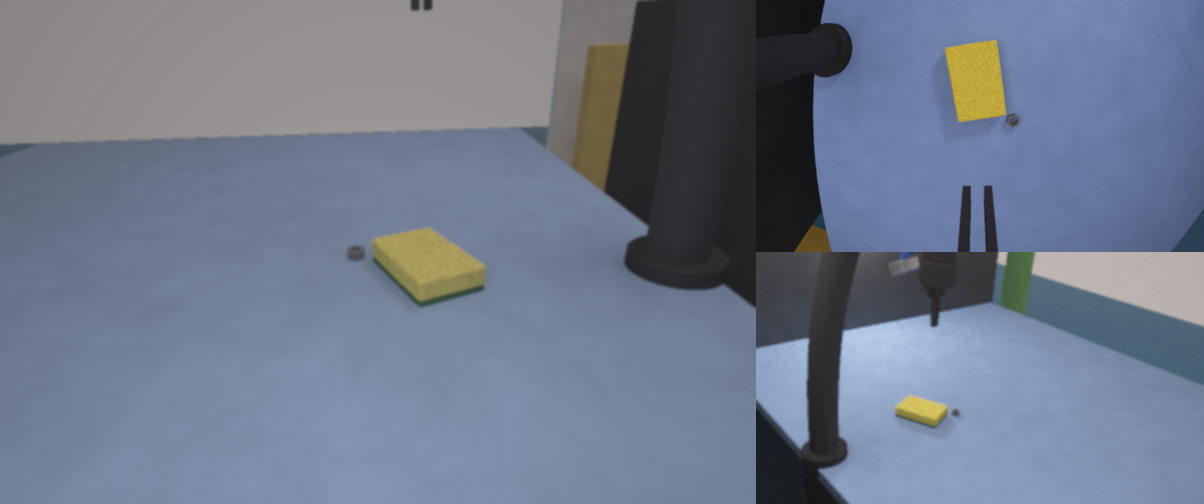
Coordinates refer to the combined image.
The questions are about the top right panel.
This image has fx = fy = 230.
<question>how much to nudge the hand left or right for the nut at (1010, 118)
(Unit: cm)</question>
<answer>Close to 5.2cm to the right.</answer>
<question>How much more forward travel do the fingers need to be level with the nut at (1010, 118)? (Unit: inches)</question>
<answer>Roughly 9.2in ahead of the tips.</answer>
